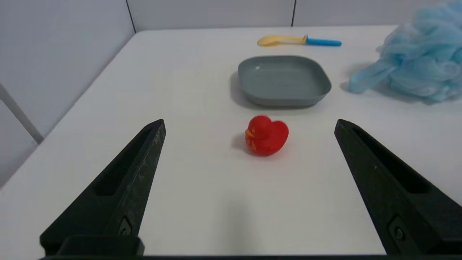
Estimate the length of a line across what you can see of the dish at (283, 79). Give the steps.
Real size ≈ 13.8 cm
Edge pixels: (238, 81), (330, 81)
Apparent size = 330 − 238 = 92 px
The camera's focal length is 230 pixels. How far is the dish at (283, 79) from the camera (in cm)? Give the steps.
Depth = focal length × real size ÷ apparent size = 230 × 13.8 ÷ 92 = 34.5 cm
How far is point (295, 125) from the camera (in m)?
0.303
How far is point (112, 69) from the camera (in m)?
0.436
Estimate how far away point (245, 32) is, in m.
0.567
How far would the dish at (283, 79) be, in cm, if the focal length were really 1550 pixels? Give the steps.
Depth = focal length × real size ÷ apparent size = 1550 × 13.8 ÷ 92 = 232.5 cm
